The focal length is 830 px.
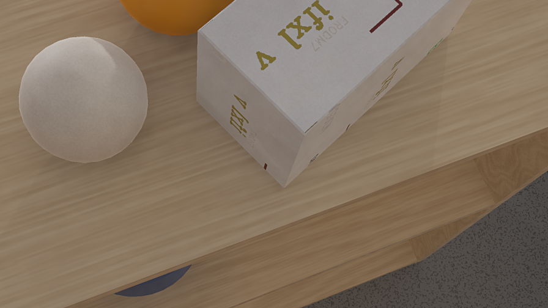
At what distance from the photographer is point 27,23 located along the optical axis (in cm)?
41.6

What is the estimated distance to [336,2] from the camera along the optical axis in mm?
348

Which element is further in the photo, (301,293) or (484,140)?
(301,293)

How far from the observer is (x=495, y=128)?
42.2 cm

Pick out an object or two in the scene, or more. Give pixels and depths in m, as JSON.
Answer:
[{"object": "ball", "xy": [83, 99], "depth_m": 0.348}]

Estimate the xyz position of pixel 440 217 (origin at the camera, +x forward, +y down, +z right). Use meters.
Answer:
(0.657, 0.050, 0.131)

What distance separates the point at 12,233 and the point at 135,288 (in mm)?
208

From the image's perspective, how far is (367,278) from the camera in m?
0.88

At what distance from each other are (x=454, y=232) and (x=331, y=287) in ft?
0.54

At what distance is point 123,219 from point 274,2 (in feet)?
0.41

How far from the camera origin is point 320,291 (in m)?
0.87

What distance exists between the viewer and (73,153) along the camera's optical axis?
36.1cm

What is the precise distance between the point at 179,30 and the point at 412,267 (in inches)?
22.54

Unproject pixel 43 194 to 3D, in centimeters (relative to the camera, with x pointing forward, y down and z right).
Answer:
(39.0, 1.9, -10.8)

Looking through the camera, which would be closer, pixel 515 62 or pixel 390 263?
pixel 515 62

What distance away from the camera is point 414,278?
0.90 metres

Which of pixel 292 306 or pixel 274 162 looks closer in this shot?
pixel 274 162

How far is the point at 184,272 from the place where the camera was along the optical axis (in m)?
0.62
